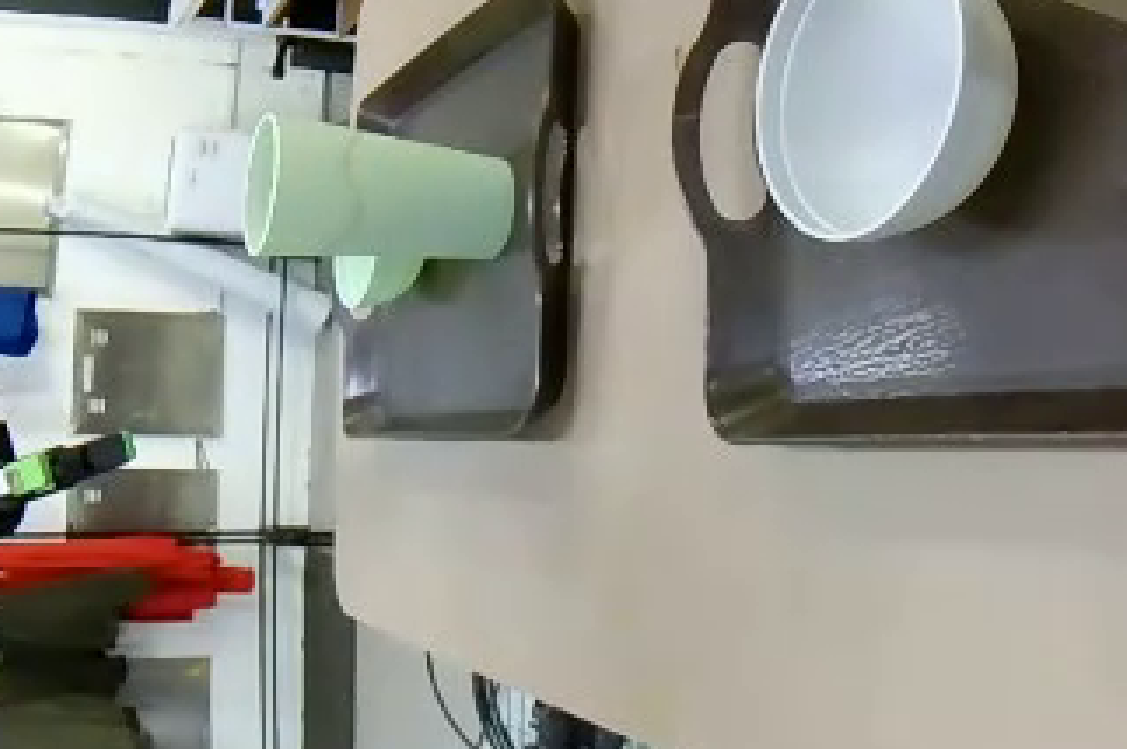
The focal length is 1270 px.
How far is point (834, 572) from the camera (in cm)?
51.8
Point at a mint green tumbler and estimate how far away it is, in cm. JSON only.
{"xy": [323, 187], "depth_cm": 70.6}
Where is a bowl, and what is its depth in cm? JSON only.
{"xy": [894, 71], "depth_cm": 44.4}
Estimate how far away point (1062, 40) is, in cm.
39.2
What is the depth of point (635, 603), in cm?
66.6
